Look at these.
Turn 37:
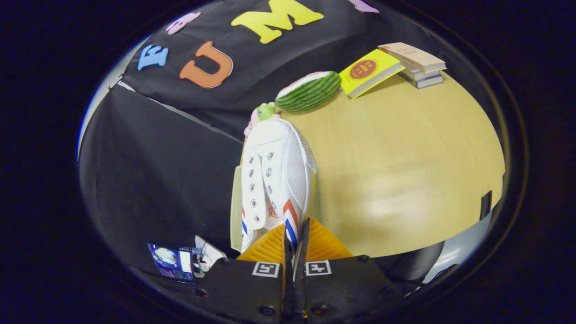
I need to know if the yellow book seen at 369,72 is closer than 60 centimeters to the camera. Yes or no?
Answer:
yes
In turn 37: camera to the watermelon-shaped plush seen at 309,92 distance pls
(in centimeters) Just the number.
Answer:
47.1
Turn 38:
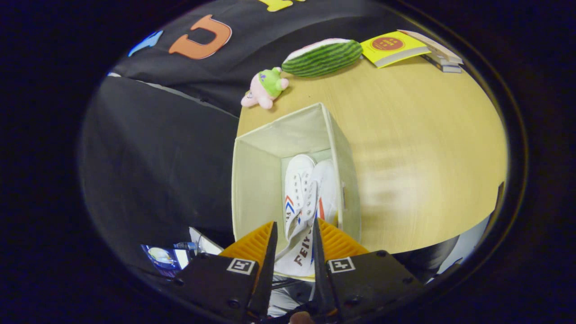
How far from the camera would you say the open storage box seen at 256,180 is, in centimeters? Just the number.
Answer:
32.5
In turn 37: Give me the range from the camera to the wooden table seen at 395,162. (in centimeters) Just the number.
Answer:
30.6
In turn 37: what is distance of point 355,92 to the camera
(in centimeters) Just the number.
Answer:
43.1
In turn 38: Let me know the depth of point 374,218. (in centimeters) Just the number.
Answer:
25.9
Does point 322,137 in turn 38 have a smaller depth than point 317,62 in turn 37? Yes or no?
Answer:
yes
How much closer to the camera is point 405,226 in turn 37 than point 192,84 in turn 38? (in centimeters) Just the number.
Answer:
34.7
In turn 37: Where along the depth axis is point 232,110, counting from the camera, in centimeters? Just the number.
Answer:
84.8
